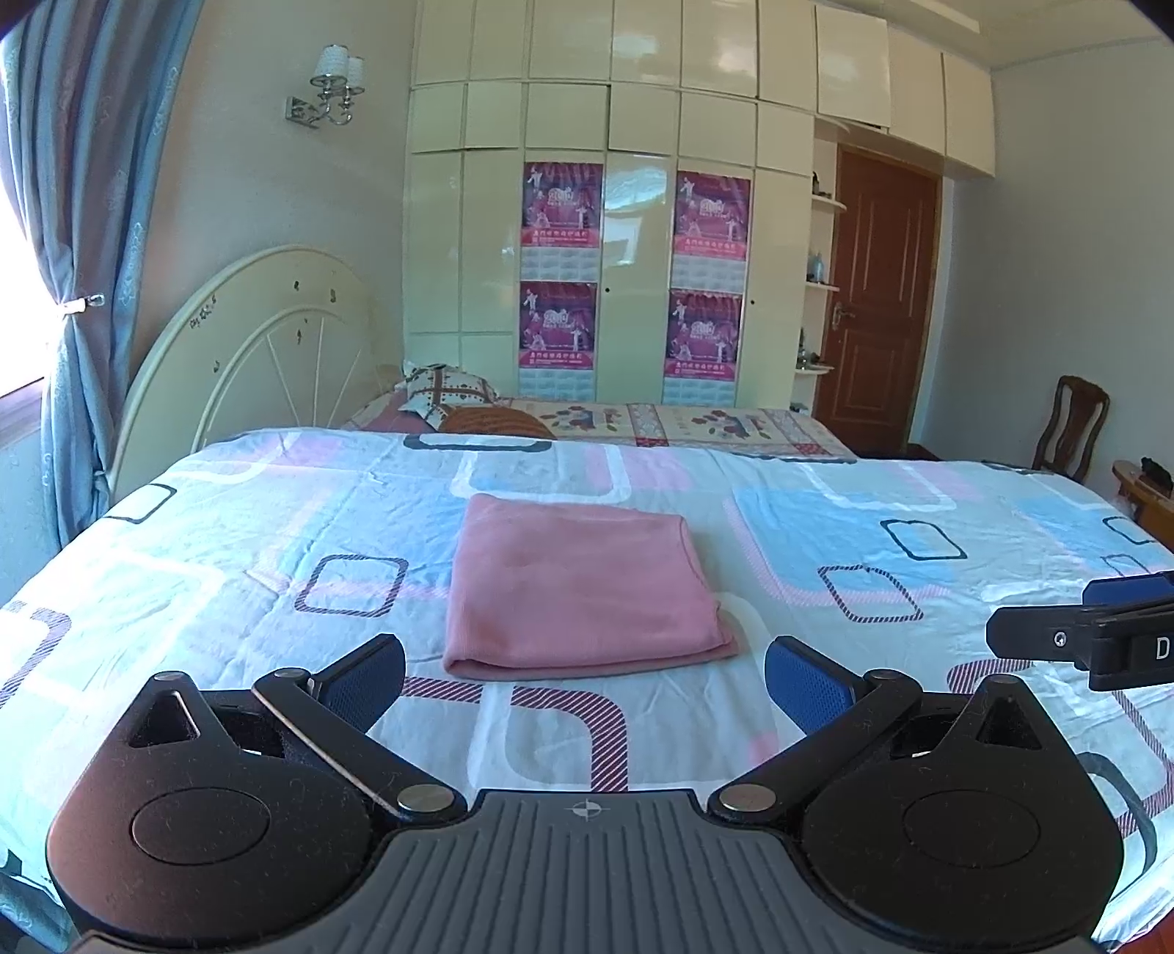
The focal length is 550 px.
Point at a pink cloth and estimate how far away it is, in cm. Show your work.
Position in the image: (560, 591)
Opposite edges: (452, 583), (717, 609)
Span in the image = sqrt((717 - 452)^2 + (609 - 583)^2) = 266 px
Physical span: about 24.0 cm
Depth = focal length * physical span / span in the image = 550 * 24.0 / 266 = 49.6 cm
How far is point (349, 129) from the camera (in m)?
1.615
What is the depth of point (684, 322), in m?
2.709
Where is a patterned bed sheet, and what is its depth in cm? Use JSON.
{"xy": [279, 548], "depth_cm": 57.6}
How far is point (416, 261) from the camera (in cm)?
250.8
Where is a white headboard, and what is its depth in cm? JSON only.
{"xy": [271, 346], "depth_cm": 132.3}
